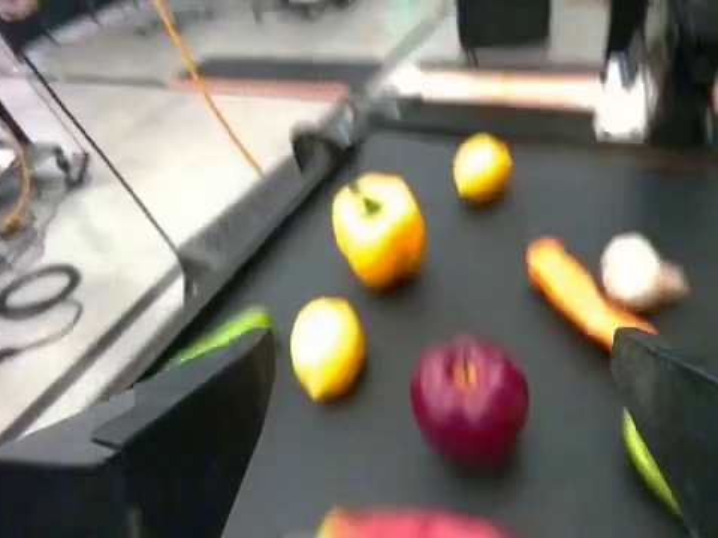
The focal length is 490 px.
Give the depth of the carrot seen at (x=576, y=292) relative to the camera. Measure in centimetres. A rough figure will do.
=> Roughly 35 centimeters from the viewpoint.
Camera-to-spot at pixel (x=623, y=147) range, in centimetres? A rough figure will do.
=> Roughly 52 centimeters.
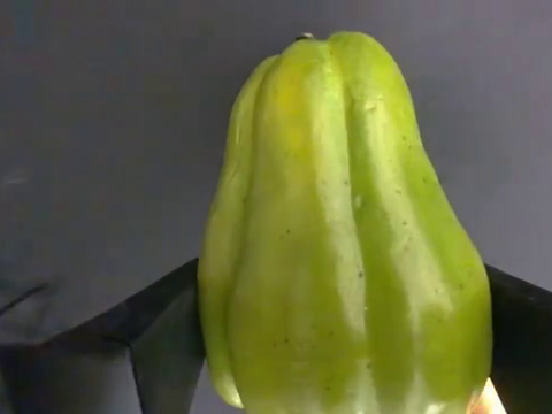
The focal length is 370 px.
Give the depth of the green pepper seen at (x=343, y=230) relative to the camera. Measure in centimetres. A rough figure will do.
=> Roughly 7 centimeters from the viewpoint.
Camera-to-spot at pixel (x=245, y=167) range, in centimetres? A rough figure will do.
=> Roughly 8 centimeters.
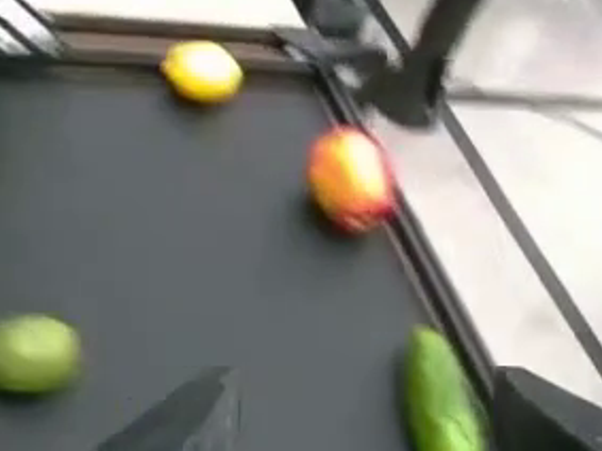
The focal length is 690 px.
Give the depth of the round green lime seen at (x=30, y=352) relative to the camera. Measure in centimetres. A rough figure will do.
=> Roughly 41 centimeters from the viewpoint.
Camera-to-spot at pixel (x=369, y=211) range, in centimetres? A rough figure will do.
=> Roughly 60 centimeters.
